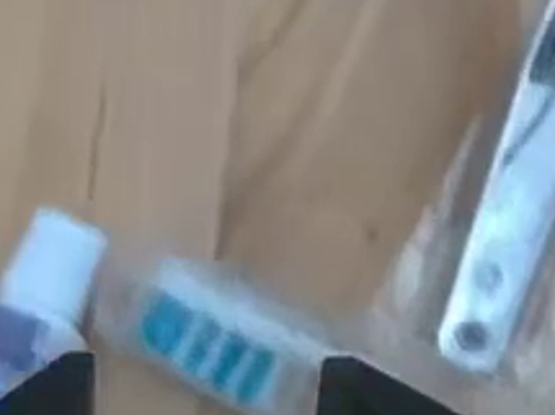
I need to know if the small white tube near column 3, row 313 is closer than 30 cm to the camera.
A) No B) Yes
B)
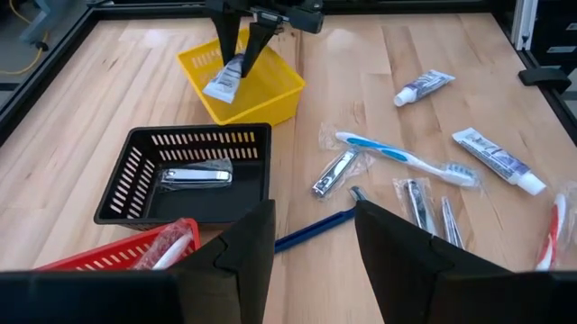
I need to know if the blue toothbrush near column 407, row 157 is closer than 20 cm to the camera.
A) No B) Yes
A)
